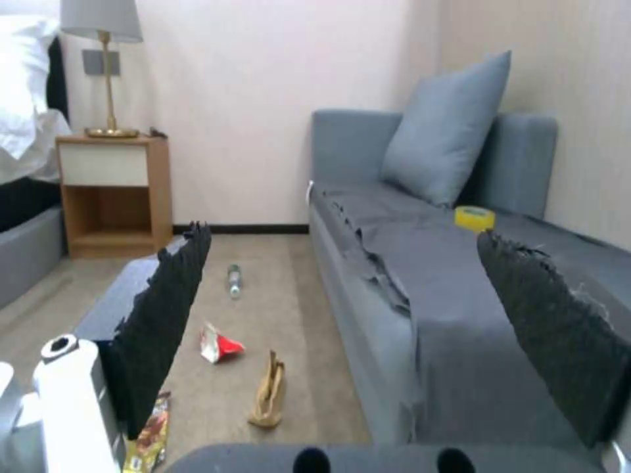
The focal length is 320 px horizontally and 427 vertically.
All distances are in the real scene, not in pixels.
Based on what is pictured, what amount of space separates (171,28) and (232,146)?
1.820 ft

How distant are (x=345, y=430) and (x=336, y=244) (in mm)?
403

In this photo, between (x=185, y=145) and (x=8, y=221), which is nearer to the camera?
(x=8, y=221)

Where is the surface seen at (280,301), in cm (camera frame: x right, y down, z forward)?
(-14.3, 19.7, 131.5)

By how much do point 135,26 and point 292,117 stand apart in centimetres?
84.6

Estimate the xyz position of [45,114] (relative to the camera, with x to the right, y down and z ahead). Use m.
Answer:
(-1.252, -0.424, 1.470)

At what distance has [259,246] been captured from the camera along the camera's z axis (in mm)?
1830

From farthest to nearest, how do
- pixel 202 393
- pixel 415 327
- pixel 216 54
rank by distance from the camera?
pixel 216 54, pixel 202 393, pixel 415 327

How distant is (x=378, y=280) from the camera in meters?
0.65

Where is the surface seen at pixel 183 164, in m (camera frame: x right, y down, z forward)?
(-0.777, -0.318, 1.869)

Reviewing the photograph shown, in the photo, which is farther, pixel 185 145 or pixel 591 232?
pixel 185 145

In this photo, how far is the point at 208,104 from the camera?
71.87 inches

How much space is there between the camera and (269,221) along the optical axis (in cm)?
201.1

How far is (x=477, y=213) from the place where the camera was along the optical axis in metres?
1.03

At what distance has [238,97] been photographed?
1.84 meters

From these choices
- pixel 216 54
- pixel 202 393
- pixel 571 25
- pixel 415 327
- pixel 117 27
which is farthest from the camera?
pixel 216 54

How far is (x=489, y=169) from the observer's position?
4.215 ft

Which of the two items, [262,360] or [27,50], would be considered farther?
[27,50]

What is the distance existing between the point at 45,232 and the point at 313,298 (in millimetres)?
1174

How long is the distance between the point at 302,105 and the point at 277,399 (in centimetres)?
139.4

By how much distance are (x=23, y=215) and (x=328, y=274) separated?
125.4 cm

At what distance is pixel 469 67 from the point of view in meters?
1.28

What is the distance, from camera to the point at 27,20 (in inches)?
60.95
